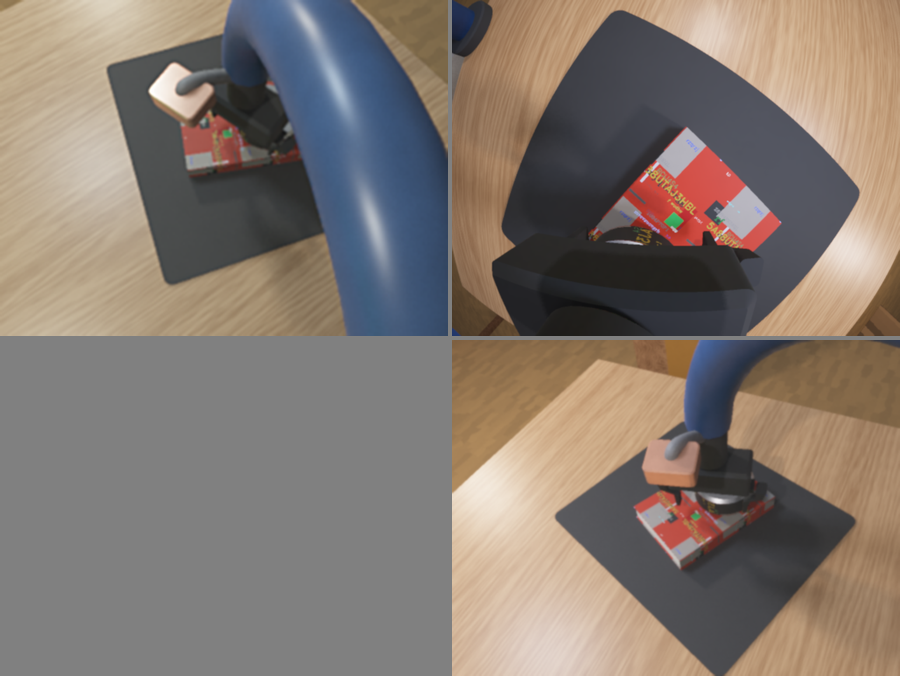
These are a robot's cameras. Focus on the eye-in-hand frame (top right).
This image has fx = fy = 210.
From this vantage point, how far off is the book at (691, 200)?
A. 40 millimetres
B. 81 millimetres
C. 164 millimetres
D. 331 millimetres
C.
how far is it the surface at (544, 98) to the book at (691, 200)
A. 178 millimetres
B. 86 millimetres
A.
What's the z-distance of the surface at (544, 98) from the camera?
A. 727 millimetres
B. 458 millimetres
C. 288 millimetres
D. 181 millimetres
D.
Tell me the distance from the viewpoint to the surface at (452, 116).
A. 183 millimetres
B. 464 millimetres
C. 292 millimetres
A.
depth of the surface at (476, 132)
A. 186 millimetres
B. 351 millimetres
C. 663 millimetres
D. 98 millimetres
A.
The surface at (476, 132) to the surface at (829, 3), how far?
A. 803 millimetres
B. 486 millimetres
C. 294 millimetres
D. 1328 millimetres
B.
How far is it from the surface at (824, 30) over to the surface at (731, 235)?
A. 121 millimetres
B. 252 millimetres
B.
